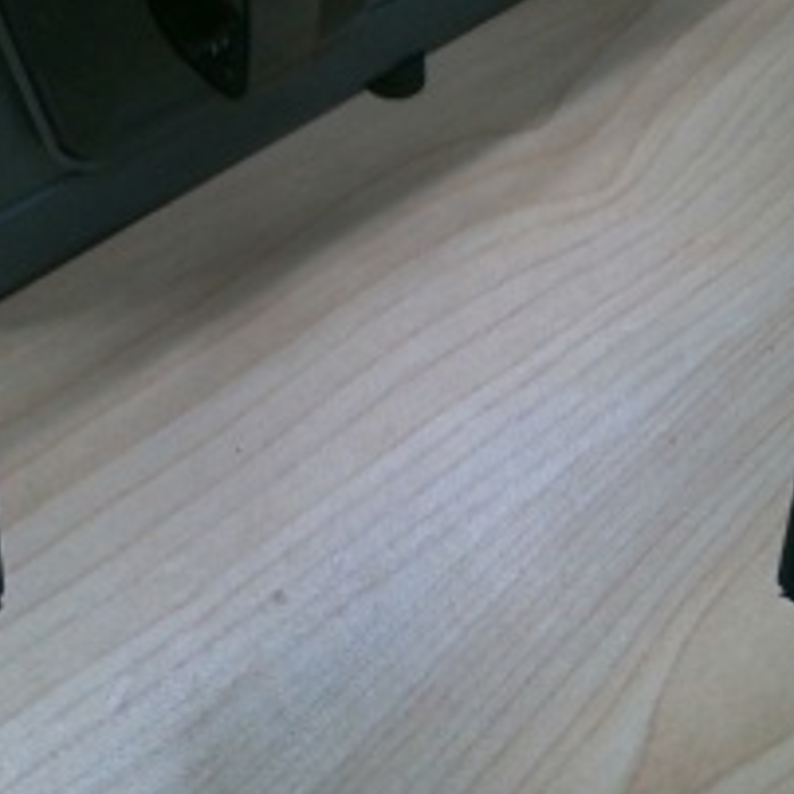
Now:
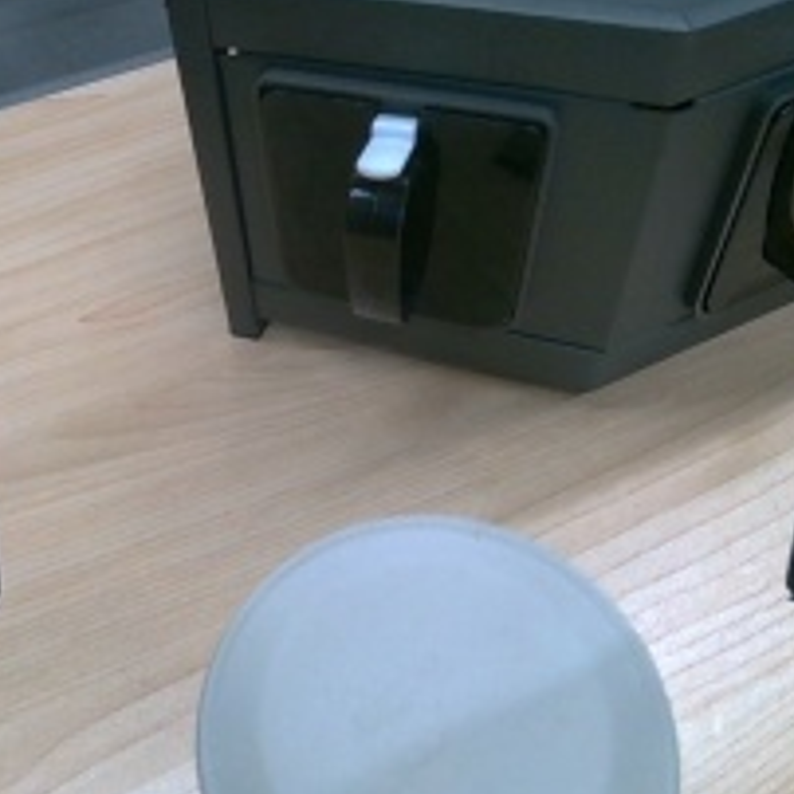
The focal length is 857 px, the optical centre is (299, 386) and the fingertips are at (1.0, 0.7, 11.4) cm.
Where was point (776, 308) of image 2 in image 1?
[288, 131]
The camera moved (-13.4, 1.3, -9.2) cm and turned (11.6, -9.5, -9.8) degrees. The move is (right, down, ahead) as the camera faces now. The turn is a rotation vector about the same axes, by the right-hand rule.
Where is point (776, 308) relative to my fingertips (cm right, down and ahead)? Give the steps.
In image 1: (288, 131)
Lens distortion: small
With the camera's turn undone = (288, 131) rotated by (-11.6, 9.5, 9.8) degrees = (457, 322)
Parallax in x = 457 − 776 = -319 px
Pixels from centre = 457 − 299 = 158 px
Depth = (focal length × move right − pixels from centre × move ahead) / parallax = (857 × (-13.4) − 158 × (-9.2)) / (-319) = (-11483.8 − (-1453.6)) / (-319) = -10030.2 / (-319) = 31.4 cm
Right of the camera ≈ 17.7 cm
Down from the camera ≈ -2.9 cm
From the fingertips = (right, down, depth) − fingertips = (17.7, -2.9, 31.4) − (1.0, 0.7, 11.4) = (16.7, -3.6, 20.0) cm
Between the fingers? no
